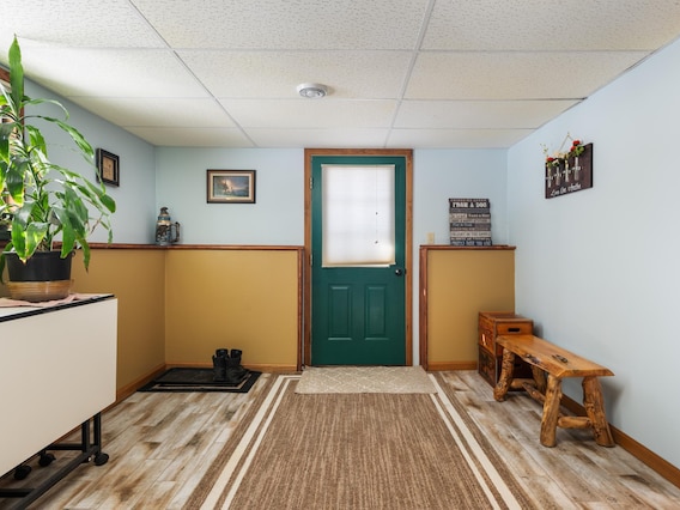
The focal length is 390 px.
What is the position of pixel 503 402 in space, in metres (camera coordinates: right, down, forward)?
(1.28, 1.15, 3.02)

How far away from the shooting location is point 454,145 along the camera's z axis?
3.87m

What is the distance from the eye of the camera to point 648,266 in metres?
2.10

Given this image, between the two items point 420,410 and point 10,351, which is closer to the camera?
point 10,351

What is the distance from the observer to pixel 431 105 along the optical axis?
9.17 ft

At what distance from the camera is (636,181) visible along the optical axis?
2.18 m

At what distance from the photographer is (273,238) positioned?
4069 millimetres

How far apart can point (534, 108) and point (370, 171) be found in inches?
65.6

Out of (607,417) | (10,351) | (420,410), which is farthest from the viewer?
(420,410)

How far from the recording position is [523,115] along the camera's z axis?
2984 millimetres

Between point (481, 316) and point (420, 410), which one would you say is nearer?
point (420, 410)

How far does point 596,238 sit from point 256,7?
7.93 ft

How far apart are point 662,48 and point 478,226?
2.14 m

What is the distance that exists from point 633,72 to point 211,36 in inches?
91.5

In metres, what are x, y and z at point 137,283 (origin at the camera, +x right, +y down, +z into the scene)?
(-1.71, 0.24, 3.41)

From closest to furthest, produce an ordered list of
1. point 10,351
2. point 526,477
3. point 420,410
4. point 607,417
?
1. point 10,351
2. point 526,477
3. point 607,417
4. point 420,410

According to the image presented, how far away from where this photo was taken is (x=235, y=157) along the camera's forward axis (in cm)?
406

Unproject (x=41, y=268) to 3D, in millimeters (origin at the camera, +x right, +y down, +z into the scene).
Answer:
(-1425, 66, 1953)

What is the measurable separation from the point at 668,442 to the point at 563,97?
84.9 inches

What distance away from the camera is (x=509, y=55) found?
2.06 m

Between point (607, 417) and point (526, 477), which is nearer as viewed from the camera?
point (526, 477)

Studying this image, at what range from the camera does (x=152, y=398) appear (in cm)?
324

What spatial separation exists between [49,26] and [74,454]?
2.28m
